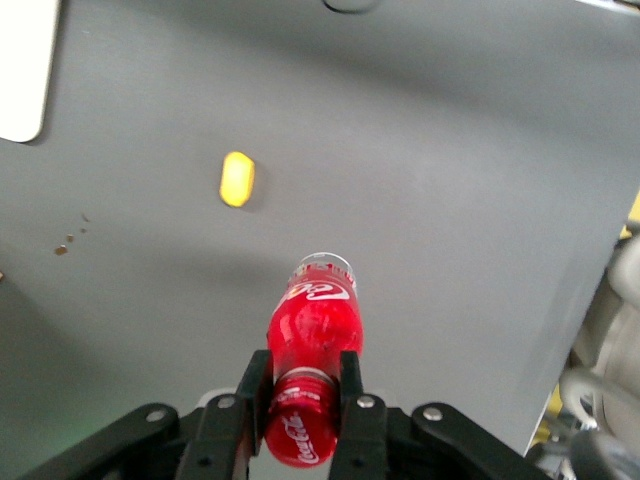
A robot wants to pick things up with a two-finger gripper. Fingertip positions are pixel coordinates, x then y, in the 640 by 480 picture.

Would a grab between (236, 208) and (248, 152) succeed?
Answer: Yes

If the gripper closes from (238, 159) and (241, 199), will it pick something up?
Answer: No

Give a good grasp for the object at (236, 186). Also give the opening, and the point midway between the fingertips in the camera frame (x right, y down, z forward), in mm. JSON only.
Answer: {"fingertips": [[220, 176], [259, 183]], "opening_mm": 62, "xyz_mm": [-132, -95, 601]}

